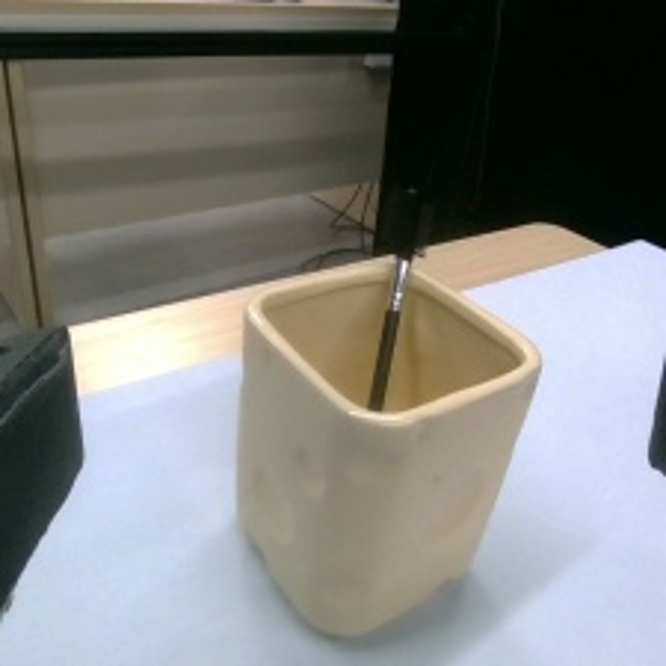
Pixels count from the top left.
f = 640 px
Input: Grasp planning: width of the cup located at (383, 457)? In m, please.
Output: roughly 0.097 m
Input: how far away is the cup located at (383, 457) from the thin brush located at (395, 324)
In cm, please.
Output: Best guess: 7.8 cm.
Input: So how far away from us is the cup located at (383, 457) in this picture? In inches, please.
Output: It's roughly 7.1 in from the lens.
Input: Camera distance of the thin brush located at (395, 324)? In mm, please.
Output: The thin brush located at (395, 324) sits about 249 mm away.
